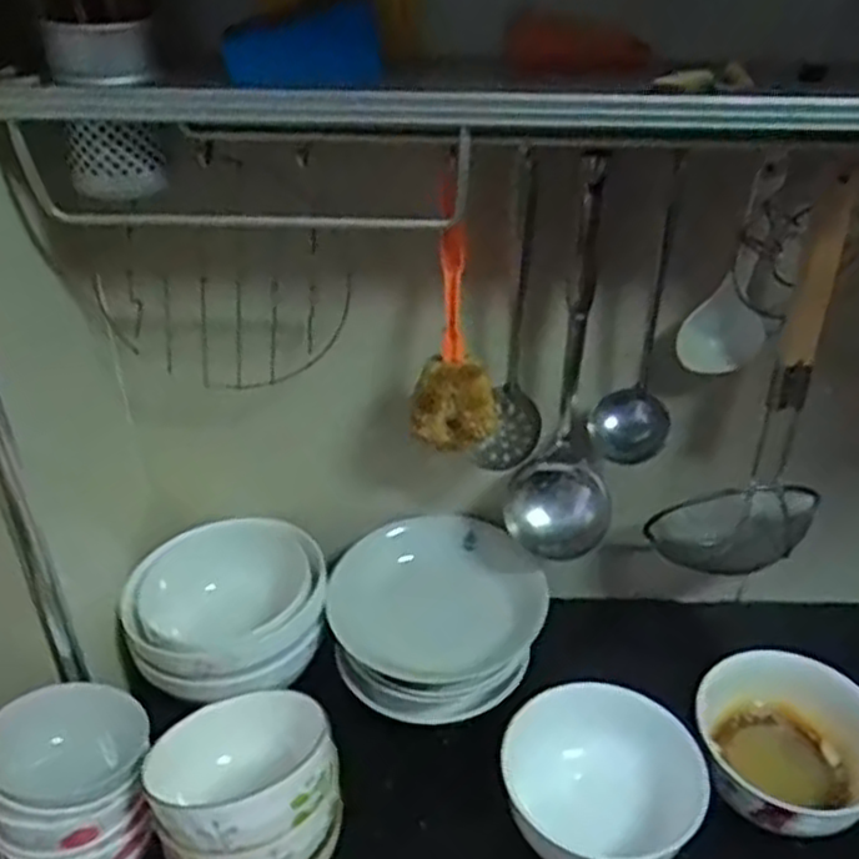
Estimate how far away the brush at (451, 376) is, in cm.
67.0
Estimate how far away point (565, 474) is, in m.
0.669
